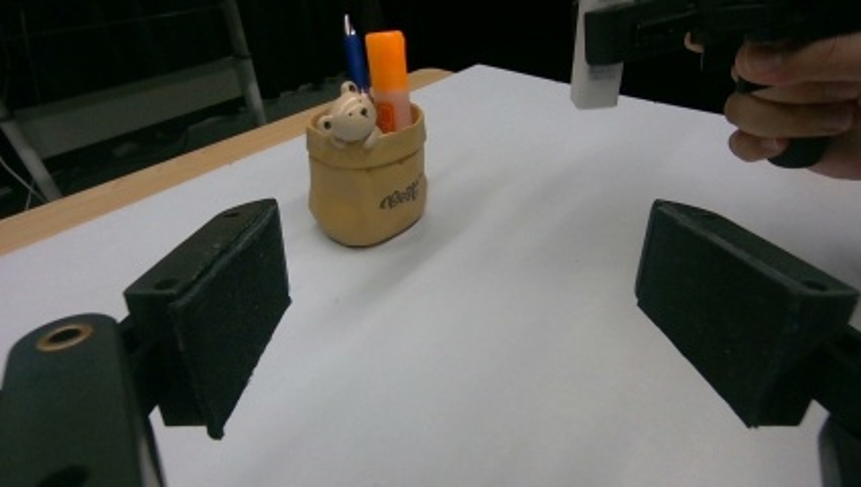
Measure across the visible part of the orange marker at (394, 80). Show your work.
Real size ~ 2.3 cm
Edge pixels: (373, 83), (407, 79)
Size in pixels = sqrt((407 - 373)**2 + (83 - 79)**2) = 34 px
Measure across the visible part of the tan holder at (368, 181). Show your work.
Real size ~ 7.4 cm
Edge pixels: (312, 177), (424, 173)
Size in pixels = sqrt((424 - 312)**2 + (177 - 173)**2) = 112 px
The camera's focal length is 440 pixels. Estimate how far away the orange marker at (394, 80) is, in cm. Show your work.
Distance from the camera = focal length * real size / size in pixels = 440 * 2.3 / 34 = 29.8 cm
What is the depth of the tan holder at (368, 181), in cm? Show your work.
Distance from the camera = focal length * real size / size in pixels = 440 * 7.4 / 112 = 29.1 cm
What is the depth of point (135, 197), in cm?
39.3
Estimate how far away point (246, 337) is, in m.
0.083
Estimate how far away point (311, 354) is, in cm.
23.2
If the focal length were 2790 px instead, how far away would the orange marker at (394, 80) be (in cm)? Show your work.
Distance from the camera = focal length * real size / size in pixels = 2790 * 2.3 / 34 = 188.7 cm
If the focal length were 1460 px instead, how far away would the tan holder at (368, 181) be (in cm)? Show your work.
Distance from the camera = focal length * real size / size in pixels = 1460 * 7.4 / 112 = 96.5 cm
